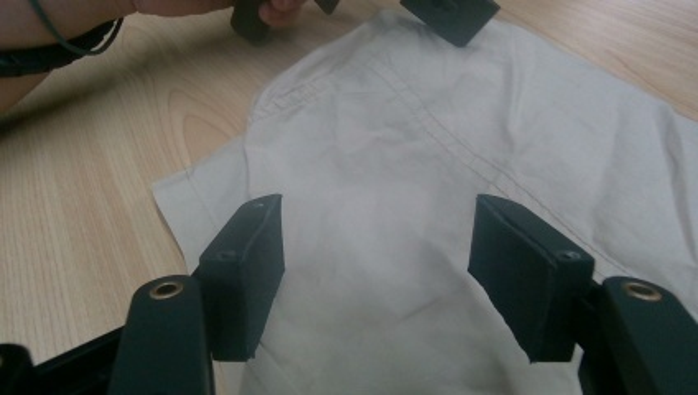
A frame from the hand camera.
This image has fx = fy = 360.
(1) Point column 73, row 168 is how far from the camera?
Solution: Point column 73, row 168 lies at roughly 17.8 centimeters from the camera.
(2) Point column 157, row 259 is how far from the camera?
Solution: Point column 157, row 259 lies at roughly 14.6 centimeters from the camera.
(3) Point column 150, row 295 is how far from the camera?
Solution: Point column 150, row 295 lies at roughly 6.3 centimeters from the camera.
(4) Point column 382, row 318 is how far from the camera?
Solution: Point column 382, row 318 lies at roughly 12.1 centimeters from the camera.
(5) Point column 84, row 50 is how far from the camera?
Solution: Point column 84, row 50 lies at roughly 19.0 centimeters from the camera.
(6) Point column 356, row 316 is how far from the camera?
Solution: Point column 356, row 316 lies at roughly 12.2 centimeters from the camera.
